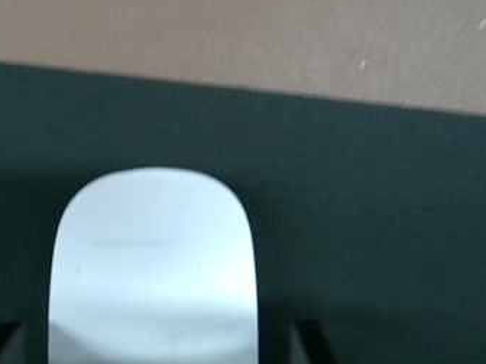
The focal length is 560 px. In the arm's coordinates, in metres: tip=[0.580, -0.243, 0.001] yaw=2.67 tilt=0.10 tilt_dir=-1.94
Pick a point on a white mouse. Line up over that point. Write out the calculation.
White mouse: pixel (151, 298)
Spot straight below the gripper: (160, 340)
Gap right in the image ≈ -0.001 m
Gap up in the image ≈ 0.016 m
Image right, in the arm's axes = (cos(yaw), sin(yaw)) = (cos(2.67), sin(2.67)) = (-0.891, 0.454)
Image up, in the arm's axes = (-sin(yaw), cos(yaw)) = (-0.454, -0.891)
Move = gap right * image right + gap up * image up = -0.001 * (-0.891, 0.454) + 0.016 * (-0.454, -0.891) = (-0.006, -0.015) m
New position = tip + move = (0.580, -0.243) + (-0.006, -0.015) = (0.574, -0.258) m
Distance to move = sqrt((-0.006)^2 + (-0.015)^2) = 0.016 m
Lined up before moving (within 0.02 m)? 0.016 < 0.02, so yes
